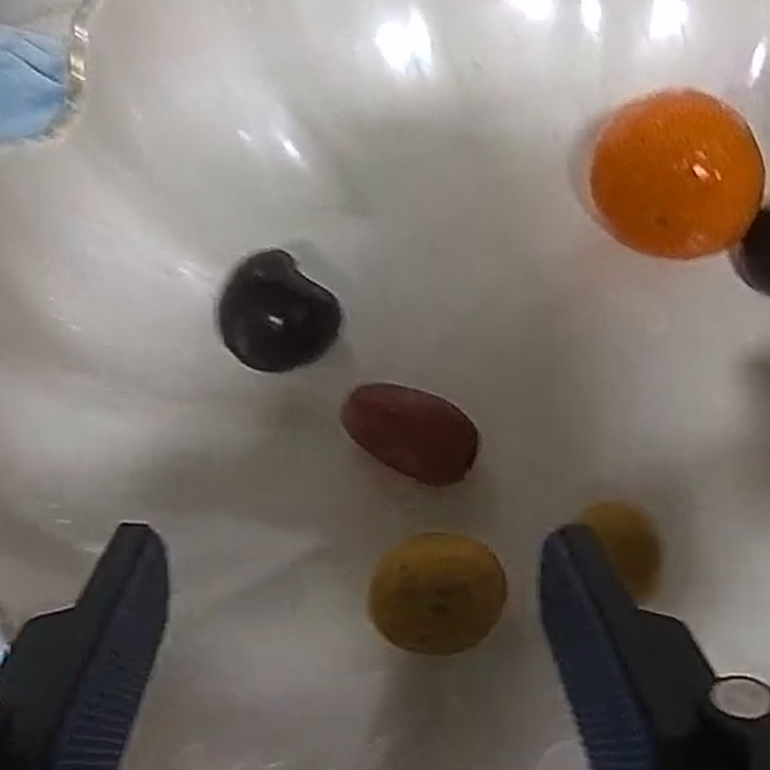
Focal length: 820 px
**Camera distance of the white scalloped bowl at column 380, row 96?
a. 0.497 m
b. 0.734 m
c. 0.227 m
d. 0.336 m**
c. 0.227 m

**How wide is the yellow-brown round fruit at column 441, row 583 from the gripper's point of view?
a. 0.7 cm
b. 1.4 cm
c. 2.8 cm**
c. 2.8 cm

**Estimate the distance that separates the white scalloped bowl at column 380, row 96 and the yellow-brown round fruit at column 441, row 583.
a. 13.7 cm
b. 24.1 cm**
a. 13.7 cm

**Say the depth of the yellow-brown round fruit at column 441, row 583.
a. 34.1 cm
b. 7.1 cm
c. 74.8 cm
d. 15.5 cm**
d. 15.5 cm

